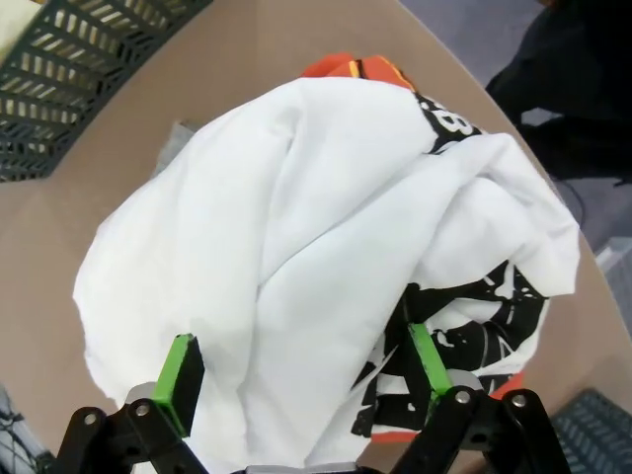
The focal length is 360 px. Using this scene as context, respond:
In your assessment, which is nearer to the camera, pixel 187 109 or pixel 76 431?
pixel 76 431

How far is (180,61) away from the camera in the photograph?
0.789 feet

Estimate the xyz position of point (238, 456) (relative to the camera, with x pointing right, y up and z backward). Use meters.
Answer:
(-0.036, -0.097, -0.143)

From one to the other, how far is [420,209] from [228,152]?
0.247ft

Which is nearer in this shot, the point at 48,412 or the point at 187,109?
the point at 187,109

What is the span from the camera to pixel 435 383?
99mm

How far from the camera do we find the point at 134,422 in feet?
0.27

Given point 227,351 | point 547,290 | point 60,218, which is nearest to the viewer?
point 547,290

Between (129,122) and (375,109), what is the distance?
0.21m

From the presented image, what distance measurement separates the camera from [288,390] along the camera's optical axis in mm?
131

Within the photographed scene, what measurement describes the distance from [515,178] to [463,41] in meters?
1.17

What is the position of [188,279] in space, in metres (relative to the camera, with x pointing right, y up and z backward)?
(-0.051, -0.014, -0.138)

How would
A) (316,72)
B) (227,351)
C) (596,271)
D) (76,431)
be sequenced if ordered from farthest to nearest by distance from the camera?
1. (596,271)
2. (316,72)
3. (227,351)
4. (76,431)

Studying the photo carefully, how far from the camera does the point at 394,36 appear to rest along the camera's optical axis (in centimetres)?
22.3

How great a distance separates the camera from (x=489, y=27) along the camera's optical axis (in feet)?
3.20

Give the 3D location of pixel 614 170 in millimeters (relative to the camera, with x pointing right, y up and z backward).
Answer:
(478, 120, -425)

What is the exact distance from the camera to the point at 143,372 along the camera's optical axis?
0.16m

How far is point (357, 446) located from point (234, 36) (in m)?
0.28

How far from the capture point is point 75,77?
0.634ft

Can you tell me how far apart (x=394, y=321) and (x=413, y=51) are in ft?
0.64

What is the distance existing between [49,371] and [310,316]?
0.34m

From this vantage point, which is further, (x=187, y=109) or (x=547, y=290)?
(x=187, y=109)

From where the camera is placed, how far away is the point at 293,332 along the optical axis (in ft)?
0.42
